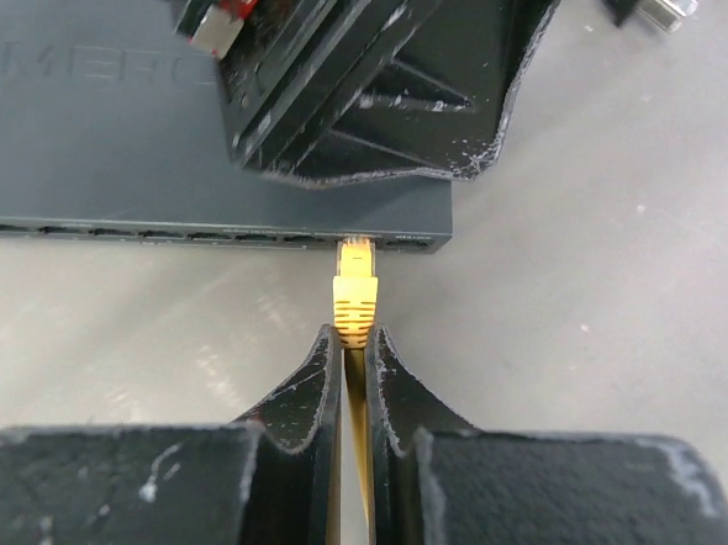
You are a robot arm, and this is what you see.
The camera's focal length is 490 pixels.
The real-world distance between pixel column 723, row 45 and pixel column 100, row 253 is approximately 262 millimetres.
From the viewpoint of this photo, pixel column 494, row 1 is 90 millimetres away.
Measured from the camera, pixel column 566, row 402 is 174 millimetres away.
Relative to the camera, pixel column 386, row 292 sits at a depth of 173 millimetres.
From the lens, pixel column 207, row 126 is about 148 millimetres away.
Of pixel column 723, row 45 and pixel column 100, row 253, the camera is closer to pixel column 100, row 253.
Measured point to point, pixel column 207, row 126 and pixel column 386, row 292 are 80 millimetres apart.
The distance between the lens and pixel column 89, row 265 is 165 millimetres.
